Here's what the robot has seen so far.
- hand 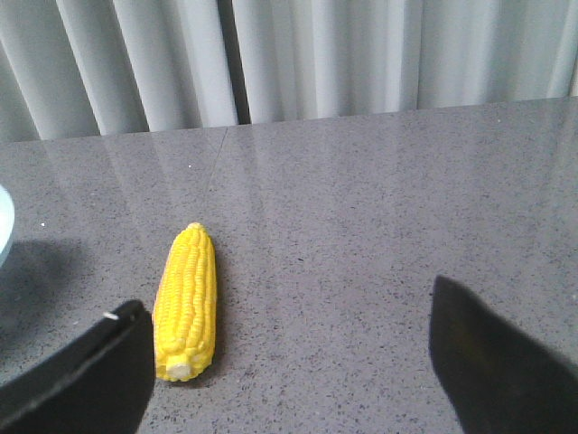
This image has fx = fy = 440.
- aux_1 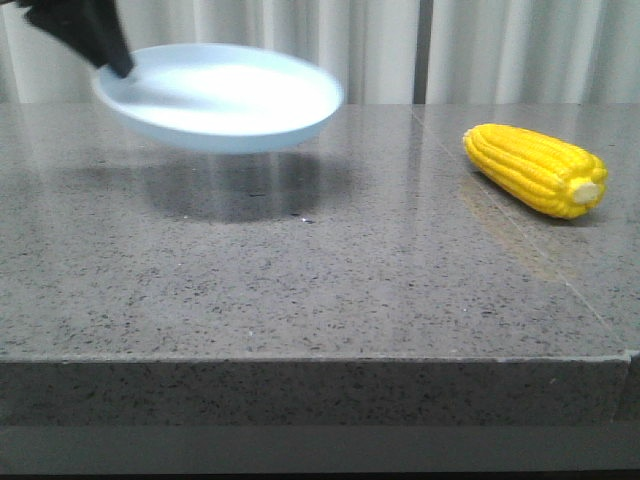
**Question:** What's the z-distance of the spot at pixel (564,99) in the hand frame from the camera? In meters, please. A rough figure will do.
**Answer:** The image puts the spot at pixel (564,99) in the hand frame at a depth of 0.71 m.

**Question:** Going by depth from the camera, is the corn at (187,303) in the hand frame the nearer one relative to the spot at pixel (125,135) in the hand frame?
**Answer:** yes

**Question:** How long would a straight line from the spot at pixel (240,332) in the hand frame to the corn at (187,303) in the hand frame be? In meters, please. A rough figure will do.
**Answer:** The estimated distance from the corn at (187,303) in the hand frame to the spot at pixel (240,332) in the hand frame is 0.06 m.

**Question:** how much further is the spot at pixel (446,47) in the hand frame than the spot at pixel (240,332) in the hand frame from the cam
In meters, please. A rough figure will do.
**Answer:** Behind the spot at pixel (240,332) in the hand frame, at a greater camera distance, sits the spot at pixel (446,47) in the hand frame, by 0.33 m.

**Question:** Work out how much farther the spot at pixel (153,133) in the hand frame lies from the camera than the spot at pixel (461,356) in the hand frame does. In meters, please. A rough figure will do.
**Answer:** Taking the spot at pixel (461,356) in the hand frame as the reference, the spot at pixel (153,133) in the hand frame is farther away by 0.66 m.

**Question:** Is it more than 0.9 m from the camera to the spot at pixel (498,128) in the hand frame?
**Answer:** no

